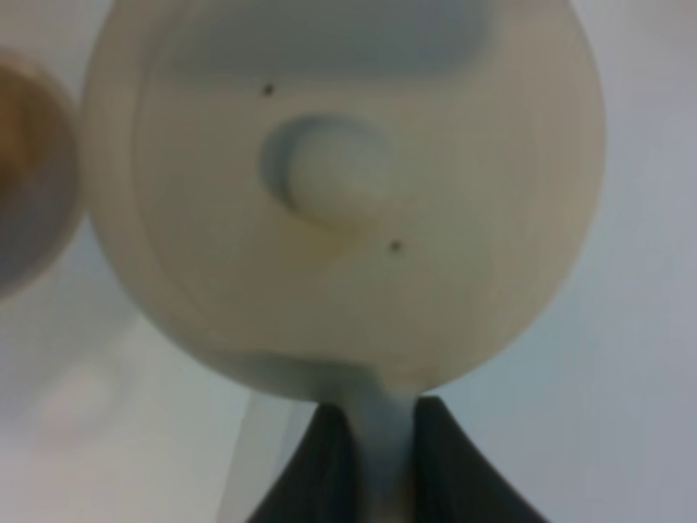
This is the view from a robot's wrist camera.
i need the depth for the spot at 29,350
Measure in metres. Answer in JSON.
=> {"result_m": 0.210}
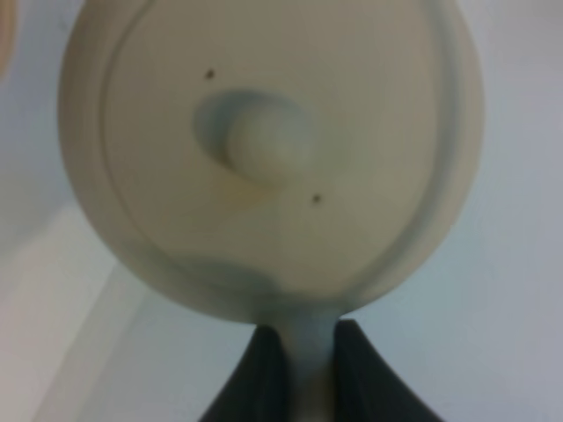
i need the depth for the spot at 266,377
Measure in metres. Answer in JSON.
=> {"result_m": 0.092}
